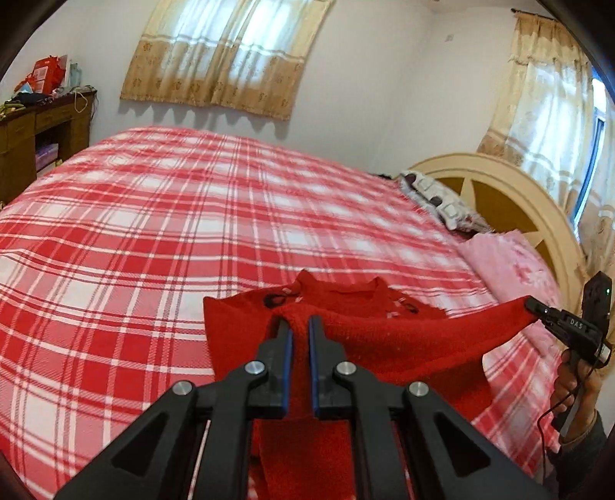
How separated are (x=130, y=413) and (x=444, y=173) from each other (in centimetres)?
179.5

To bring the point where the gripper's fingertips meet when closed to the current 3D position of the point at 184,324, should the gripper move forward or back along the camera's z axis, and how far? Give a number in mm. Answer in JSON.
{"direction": "forward", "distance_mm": 98}

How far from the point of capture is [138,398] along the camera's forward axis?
0.147 m

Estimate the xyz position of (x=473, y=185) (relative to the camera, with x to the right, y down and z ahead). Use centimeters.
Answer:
(105.8, -47.0, 108.9)

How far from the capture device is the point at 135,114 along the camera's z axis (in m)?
1.318

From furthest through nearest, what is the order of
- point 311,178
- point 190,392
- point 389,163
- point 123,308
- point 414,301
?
1. point 389,163
2. point 311,178
3. point 414,301
4. point 123,308
5. point 190,392

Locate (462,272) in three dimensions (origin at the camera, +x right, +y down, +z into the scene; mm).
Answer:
(527, 30, 632)

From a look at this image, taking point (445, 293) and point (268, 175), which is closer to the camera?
point (445, 293)

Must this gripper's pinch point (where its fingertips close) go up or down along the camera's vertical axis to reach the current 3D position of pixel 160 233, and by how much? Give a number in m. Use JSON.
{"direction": "up", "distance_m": 0.081}

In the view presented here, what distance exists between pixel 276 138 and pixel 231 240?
1786 mm

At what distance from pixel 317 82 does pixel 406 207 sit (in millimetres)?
1419

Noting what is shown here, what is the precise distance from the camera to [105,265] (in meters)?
0.235

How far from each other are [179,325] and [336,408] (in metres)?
0.219

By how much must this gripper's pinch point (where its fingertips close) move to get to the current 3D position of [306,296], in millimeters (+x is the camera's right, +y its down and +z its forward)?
(9, 11, 187)

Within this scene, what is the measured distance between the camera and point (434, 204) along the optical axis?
40.78 inches

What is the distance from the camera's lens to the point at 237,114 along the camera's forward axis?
1.609 m

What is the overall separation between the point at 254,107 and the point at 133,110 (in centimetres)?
107.9

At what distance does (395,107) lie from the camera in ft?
5.847

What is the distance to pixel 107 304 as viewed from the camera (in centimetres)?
20.2

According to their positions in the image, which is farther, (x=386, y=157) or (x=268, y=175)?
(x=386, y=157)

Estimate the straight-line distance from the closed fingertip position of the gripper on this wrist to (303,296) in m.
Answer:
0.187

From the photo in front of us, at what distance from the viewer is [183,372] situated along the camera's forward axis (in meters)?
0.188

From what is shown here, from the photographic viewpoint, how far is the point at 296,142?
1.877m

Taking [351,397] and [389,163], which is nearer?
[351,397]

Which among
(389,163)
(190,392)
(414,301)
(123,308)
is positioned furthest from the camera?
(389,163)

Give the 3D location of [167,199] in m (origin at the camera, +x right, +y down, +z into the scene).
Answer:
(-0.261, -0.126, 0.400)

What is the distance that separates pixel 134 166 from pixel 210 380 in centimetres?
57.3
